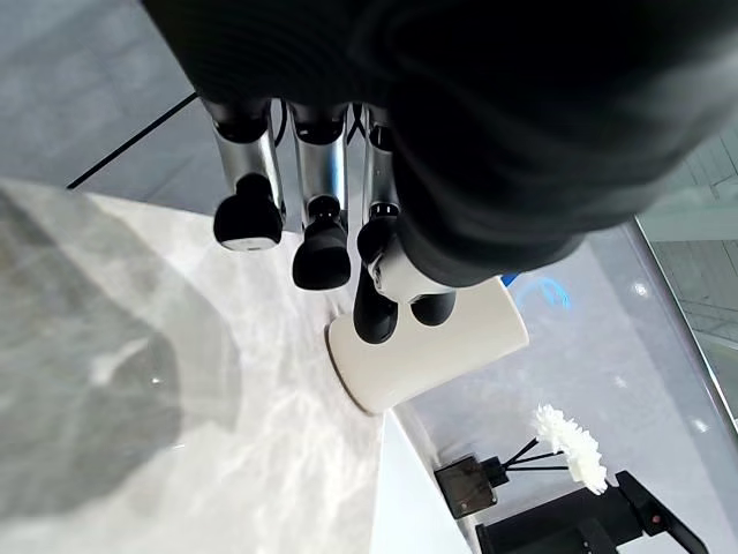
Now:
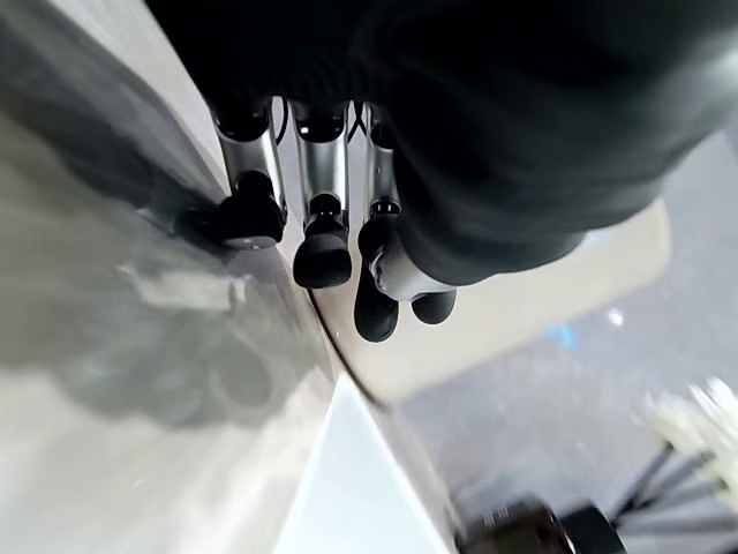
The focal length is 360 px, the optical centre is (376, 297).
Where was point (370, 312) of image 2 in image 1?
on the gripper
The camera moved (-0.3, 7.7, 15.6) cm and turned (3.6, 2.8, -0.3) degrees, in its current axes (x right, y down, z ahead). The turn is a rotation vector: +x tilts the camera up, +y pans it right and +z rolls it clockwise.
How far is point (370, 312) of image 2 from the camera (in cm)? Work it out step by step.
In image 1: it moves with the camera, so can't triangulate
Depth by eye ≈ 14.2 cm
